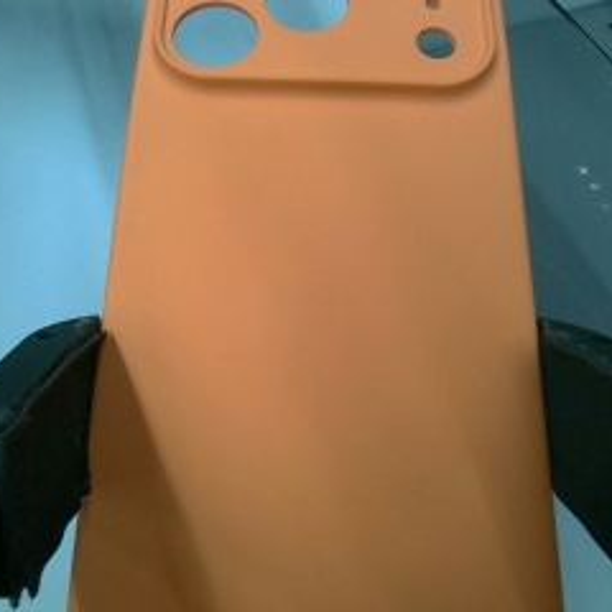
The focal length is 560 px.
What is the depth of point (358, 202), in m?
0.087
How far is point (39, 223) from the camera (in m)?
0.233
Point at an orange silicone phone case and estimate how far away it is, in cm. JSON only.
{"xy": [322, 480], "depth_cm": 7.6}
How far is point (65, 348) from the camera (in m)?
0.075
